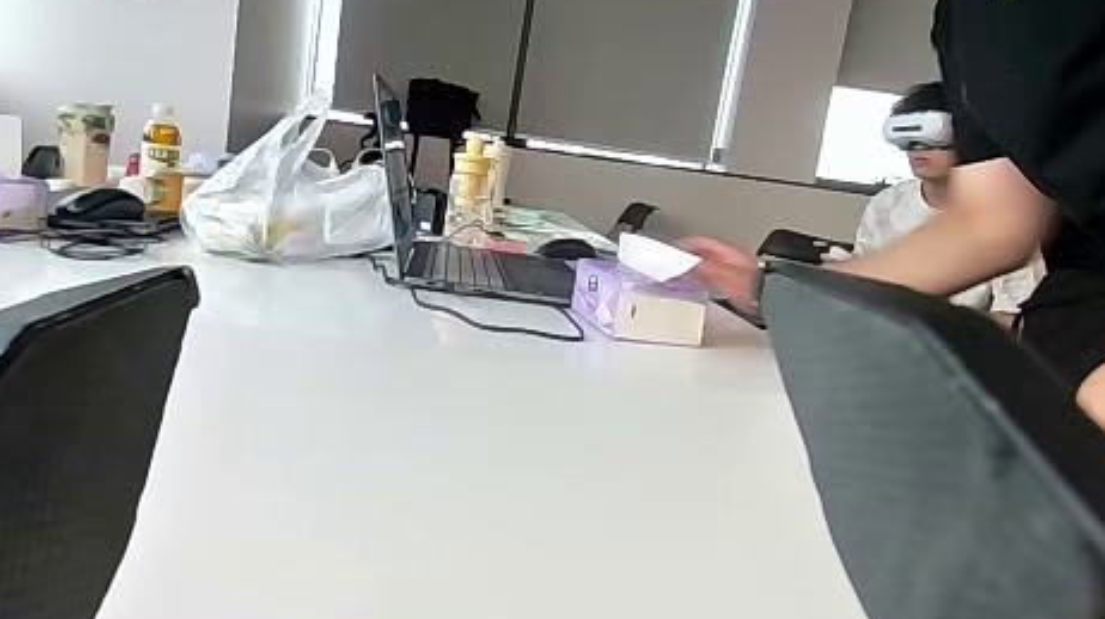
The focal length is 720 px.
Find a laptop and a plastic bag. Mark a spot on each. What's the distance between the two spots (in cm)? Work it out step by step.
Laptop: pixel (436, 266), depth ≈ 91.7 cm
Plastic bag: pixel (273, 206), depth ≈ 88.5 cm
Difference across the image ≈ 21.0 cm
Depth difference = 91.7 - 88.5 = 3.2 cm
Straight-line distance = sqrt(difference across the image^2 + depth difference^2) = sqrt(21.0^2 + 3.2^2) = 21.2 cm
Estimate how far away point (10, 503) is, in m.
0.065
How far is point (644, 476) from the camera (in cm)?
42.0
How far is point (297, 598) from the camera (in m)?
0.271
